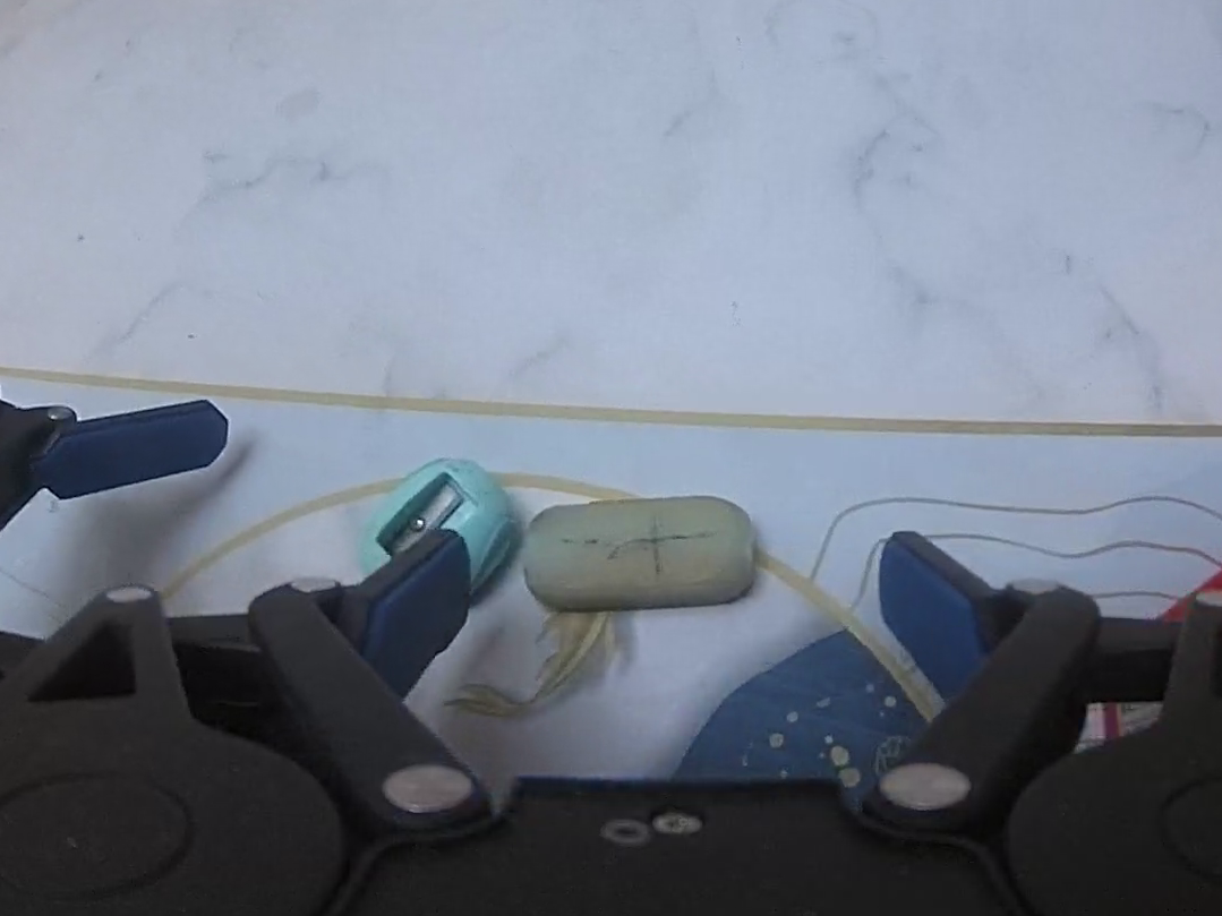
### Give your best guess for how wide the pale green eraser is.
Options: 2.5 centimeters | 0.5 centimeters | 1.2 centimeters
2.5 centimeters

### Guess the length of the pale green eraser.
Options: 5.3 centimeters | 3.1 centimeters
5.3 centimeters

